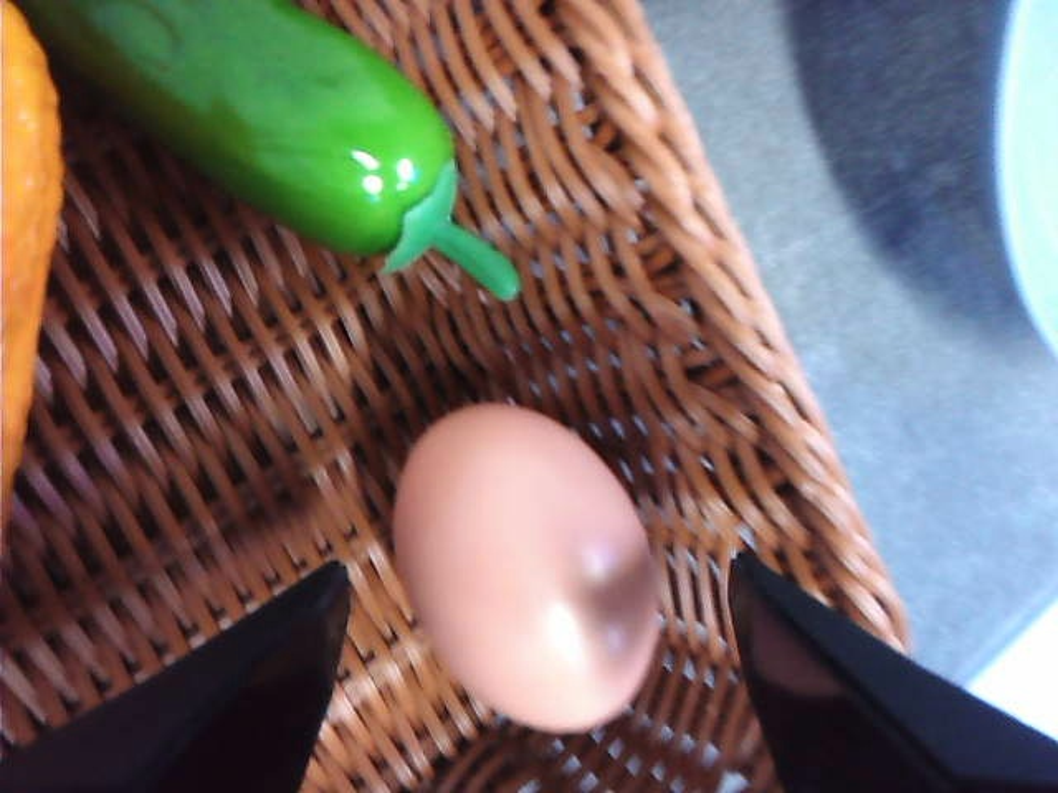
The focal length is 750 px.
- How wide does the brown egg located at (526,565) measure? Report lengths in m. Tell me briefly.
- 0.042 m, roughly.
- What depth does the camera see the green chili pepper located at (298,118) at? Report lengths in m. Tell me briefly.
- 0.111 m.
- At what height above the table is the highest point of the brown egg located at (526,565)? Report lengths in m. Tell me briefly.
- Its top is 0.057 m up.
